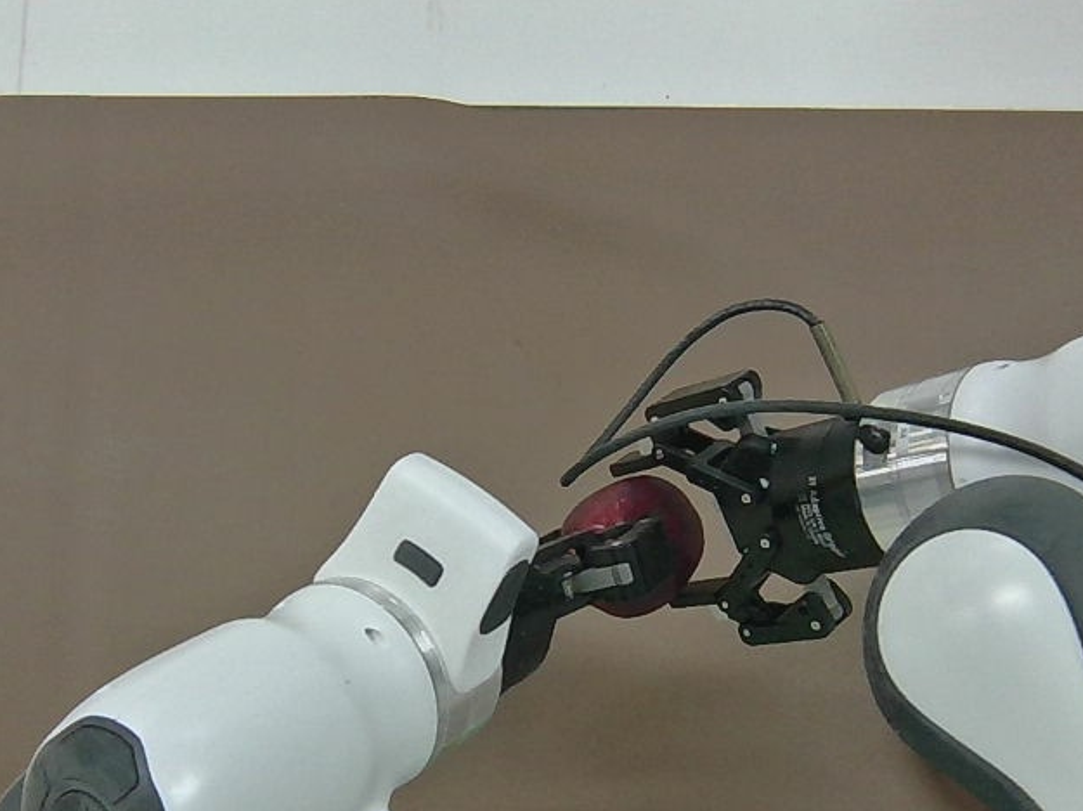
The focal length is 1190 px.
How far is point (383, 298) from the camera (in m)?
0.908
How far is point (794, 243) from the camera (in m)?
0.919
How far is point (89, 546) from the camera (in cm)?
88.3
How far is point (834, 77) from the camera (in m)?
0.942
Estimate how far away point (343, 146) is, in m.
0.921
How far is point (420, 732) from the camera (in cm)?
45.8
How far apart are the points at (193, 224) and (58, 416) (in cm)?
18.1
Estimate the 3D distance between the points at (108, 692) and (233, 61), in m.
0.705
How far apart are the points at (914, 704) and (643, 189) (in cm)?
61.7
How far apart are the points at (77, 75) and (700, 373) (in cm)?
54.0
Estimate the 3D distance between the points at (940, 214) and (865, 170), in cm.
6.7
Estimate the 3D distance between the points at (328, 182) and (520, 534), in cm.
56.6
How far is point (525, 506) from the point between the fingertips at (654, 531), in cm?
21.1
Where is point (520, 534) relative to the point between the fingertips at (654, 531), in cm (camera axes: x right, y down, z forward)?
-7.8, 0.7, -23.2
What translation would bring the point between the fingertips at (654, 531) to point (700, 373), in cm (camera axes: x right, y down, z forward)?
5.9, -12.5, 21.0
